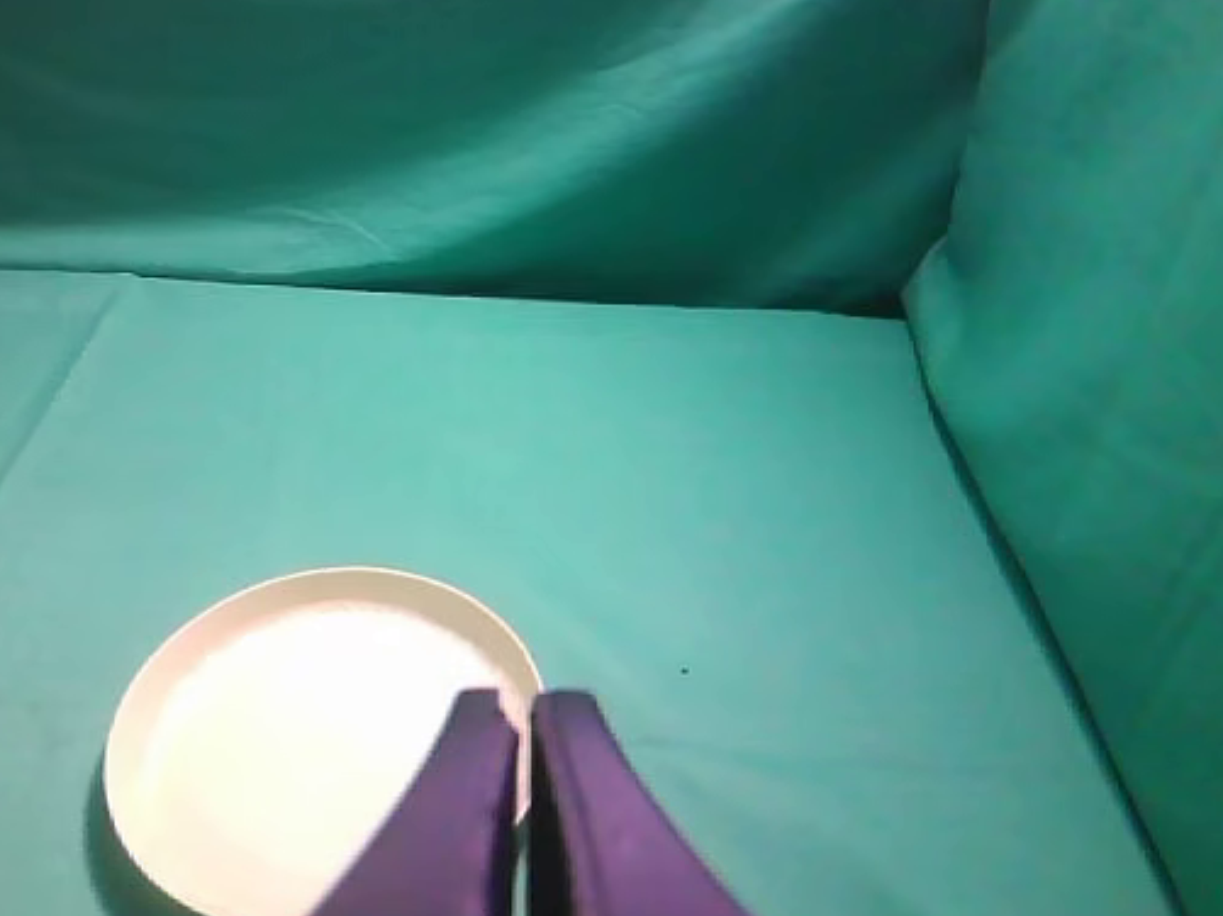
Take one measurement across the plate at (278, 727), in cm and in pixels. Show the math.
Real size ≈ 18.6 cm
Opposite edges: (117, 833), (518, 637)
Size in the image = √((518 - 117)² + (833 - 637)²) = 446 px
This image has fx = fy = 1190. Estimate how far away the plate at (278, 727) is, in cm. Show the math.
Depth = focal length × real size / size in the image = 1190 × 18.6 / 446 = 49.6 cm
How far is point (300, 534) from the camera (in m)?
0.63
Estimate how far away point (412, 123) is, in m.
0.77
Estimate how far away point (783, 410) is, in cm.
71.2
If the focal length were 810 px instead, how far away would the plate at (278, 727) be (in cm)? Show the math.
Depth = focal length × real size / size in the image = 810 × 18.6 / 446 = 33.8 cm
